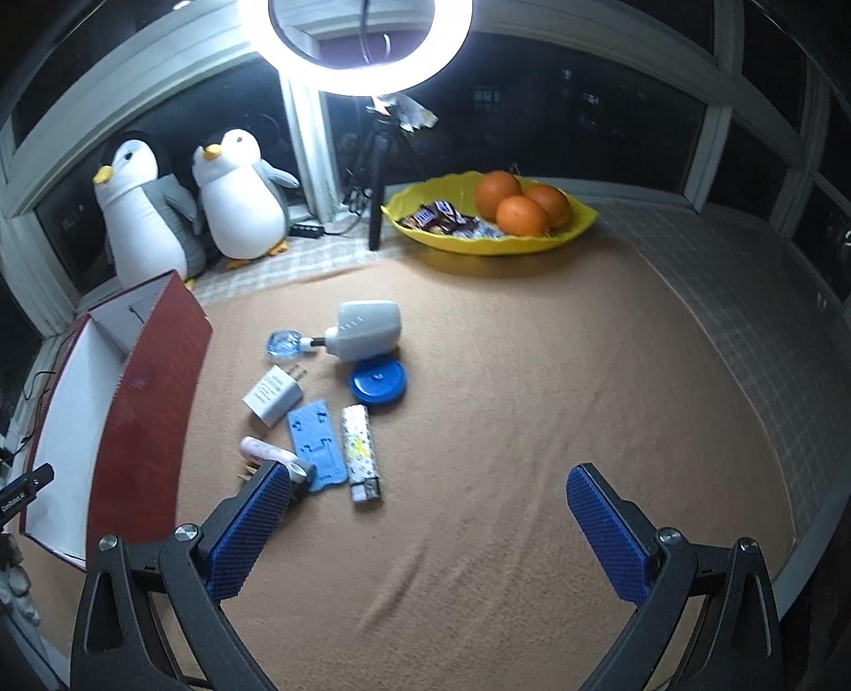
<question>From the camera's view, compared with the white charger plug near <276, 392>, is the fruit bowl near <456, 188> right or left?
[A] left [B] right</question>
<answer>[B]</answer>
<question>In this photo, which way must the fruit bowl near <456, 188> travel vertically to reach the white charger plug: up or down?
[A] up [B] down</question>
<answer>[B]</answer>
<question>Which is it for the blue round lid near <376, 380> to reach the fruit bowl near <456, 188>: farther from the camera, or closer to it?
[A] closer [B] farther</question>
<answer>[B]</answer>
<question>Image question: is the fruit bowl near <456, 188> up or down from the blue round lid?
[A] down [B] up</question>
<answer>[B]</answer>
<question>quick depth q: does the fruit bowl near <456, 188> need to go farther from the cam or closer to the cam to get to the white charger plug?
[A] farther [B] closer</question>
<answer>[B]</answer>
